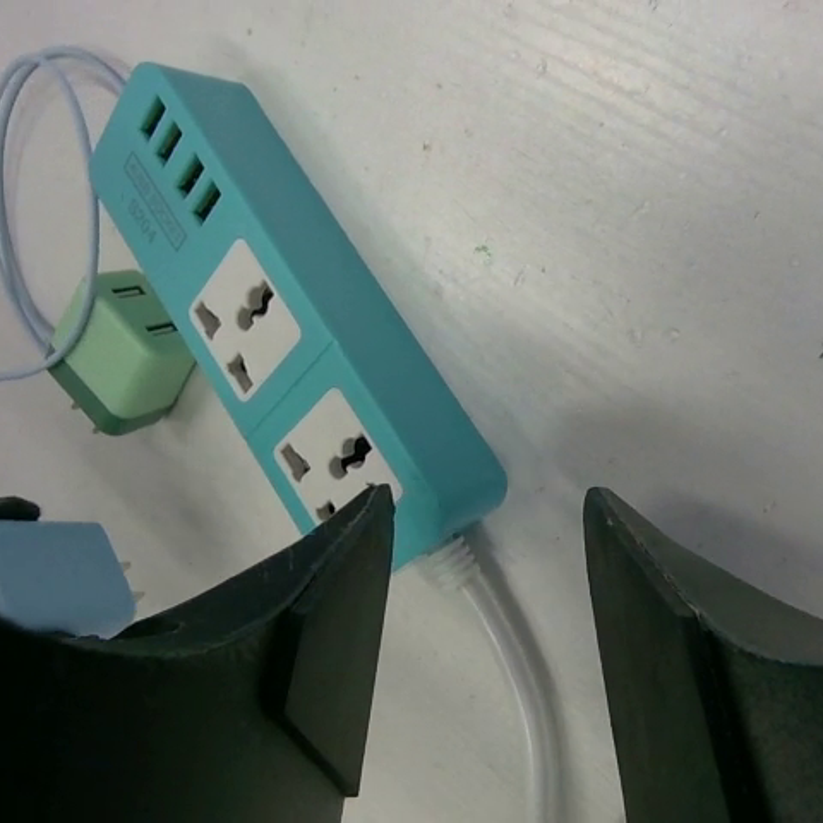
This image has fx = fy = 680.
(1) If image x increased to the left instead, would the x of the teal power strip minus the x of the blue block at pixel (43, 575) be positive or negative? Return JSON.
Solution: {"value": "negative"}
(2) Which side of the blue block at pixel (43, 575) do I nudge, right or left, so it ends up farther from the middle of the image? Return JSON.
Solution: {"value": "right"}
